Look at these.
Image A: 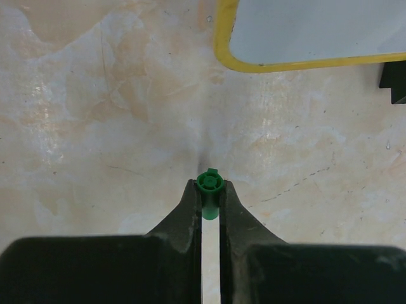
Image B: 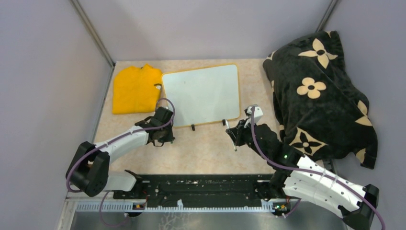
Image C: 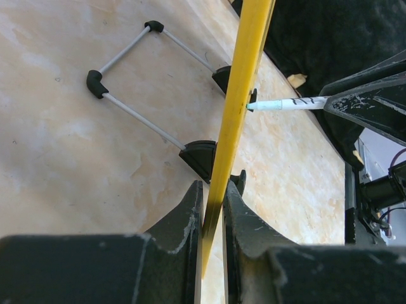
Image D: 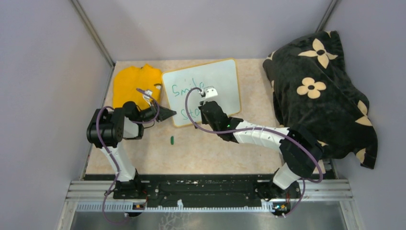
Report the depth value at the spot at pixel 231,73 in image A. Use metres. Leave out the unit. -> 0.144
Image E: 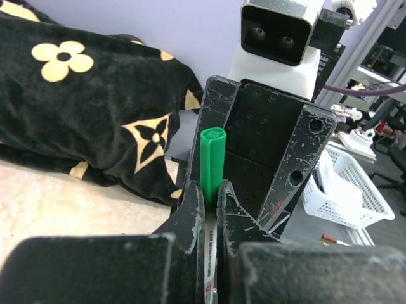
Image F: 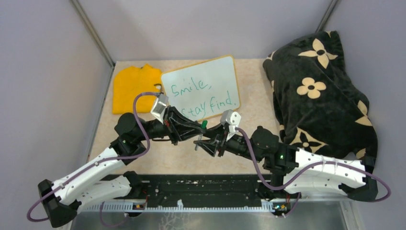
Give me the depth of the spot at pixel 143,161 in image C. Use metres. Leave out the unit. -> 0.233
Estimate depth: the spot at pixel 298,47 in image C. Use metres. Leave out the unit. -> 0.569
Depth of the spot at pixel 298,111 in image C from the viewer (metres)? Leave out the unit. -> 0.564
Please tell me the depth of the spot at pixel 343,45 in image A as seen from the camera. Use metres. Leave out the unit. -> 0.111
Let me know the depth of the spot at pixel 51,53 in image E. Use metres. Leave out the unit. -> 0.547
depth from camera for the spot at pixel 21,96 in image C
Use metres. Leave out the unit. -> 0.188
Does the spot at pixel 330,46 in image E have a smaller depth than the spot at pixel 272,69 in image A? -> no
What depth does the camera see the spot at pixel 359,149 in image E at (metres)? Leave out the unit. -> 1.275
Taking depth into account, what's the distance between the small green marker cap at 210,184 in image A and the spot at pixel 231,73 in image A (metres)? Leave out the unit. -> 0.061
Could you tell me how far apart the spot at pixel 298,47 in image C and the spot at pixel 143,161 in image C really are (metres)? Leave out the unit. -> 0.479
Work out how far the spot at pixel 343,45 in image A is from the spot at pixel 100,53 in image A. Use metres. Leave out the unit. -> 0.109
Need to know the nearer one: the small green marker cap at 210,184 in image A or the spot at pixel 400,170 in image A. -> small green marker cap at 210,184 in image A
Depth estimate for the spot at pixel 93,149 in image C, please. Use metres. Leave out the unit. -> 0.206
